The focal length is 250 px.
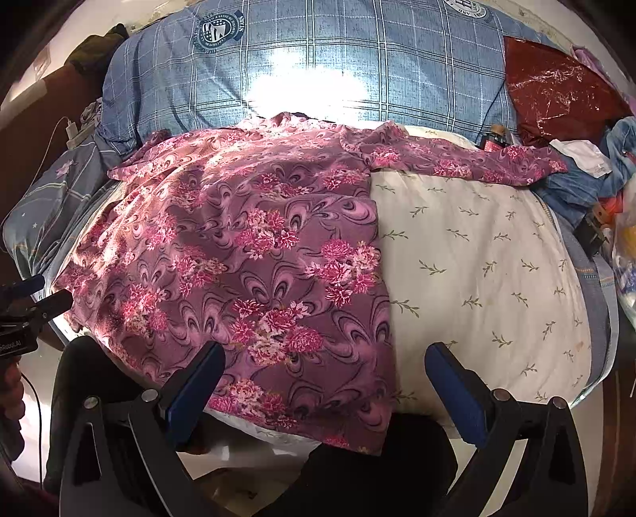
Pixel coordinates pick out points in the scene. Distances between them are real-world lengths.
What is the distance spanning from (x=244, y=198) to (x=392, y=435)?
0.871 feet

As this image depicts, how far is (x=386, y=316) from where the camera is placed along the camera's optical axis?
0.592 ft

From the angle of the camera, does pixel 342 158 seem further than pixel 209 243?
Yes

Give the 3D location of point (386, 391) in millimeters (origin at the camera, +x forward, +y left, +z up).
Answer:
(164, -47, -90)

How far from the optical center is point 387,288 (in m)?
0.207

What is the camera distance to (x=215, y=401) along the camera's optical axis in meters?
0.166

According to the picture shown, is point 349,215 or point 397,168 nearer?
point 349,215

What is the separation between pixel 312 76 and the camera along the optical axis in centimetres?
39.1

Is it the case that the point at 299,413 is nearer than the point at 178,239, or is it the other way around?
the point at 299,413

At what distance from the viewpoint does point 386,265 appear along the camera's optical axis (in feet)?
0.720

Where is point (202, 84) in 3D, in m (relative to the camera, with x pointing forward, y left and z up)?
(0.399, 0.287, 0.441)

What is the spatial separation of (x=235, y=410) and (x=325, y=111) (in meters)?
0.534

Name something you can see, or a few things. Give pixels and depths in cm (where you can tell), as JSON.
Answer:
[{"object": "dark red plastic bag", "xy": [556, 91]}, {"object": "bed", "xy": [477, 254], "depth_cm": 22.0}]

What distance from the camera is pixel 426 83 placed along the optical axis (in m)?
0.372

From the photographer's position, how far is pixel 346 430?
0.520 ft

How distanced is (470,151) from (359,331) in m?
0.412

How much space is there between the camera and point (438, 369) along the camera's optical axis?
3.58 inches

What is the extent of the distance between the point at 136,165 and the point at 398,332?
0.530 metres
